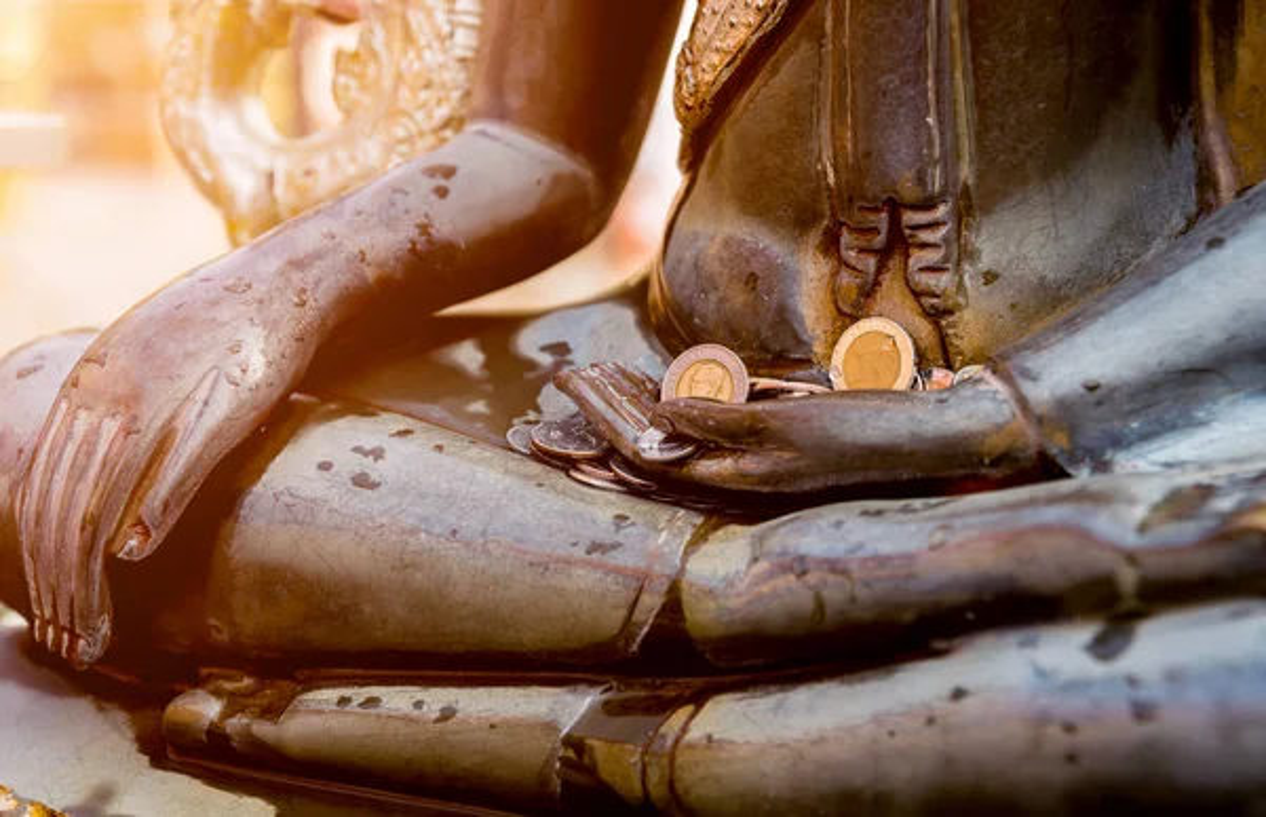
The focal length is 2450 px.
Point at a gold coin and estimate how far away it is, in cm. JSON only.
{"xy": [874, 357], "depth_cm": 77.3}
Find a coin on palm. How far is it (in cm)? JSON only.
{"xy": [707, 376], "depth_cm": 77.3}
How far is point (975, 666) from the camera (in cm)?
64.4
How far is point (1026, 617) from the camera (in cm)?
64.8
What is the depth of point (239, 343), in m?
0.776
